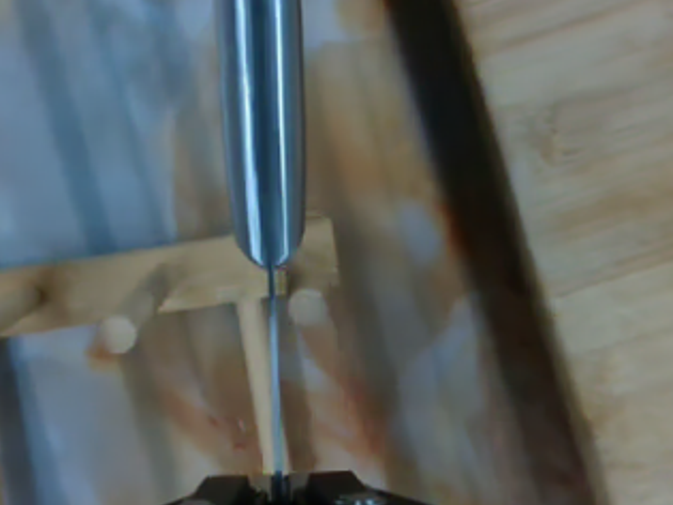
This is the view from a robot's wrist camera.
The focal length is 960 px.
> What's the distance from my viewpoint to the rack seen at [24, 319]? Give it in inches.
Roughly 12.5 in from the viewpoint.
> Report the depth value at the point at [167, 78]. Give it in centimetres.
Around 32.0 cm.
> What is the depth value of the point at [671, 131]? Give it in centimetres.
Roughly 31.5 cm.
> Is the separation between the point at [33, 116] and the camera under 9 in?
no
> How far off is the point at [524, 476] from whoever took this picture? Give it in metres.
It's 0.341 m away.
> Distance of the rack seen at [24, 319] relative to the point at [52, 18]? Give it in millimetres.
Somewhere around 101 mm.
